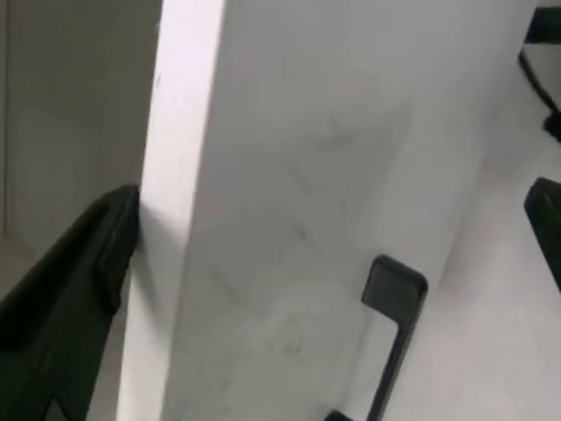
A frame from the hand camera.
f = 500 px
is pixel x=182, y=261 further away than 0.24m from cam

No

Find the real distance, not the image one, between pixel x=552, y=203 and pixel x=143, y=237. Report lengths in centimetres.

9cm

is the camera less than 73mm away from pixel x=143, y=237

No

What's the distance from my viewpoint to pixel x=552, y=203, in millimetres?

112mm

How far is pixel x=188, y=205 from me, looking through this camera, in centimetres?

11cm

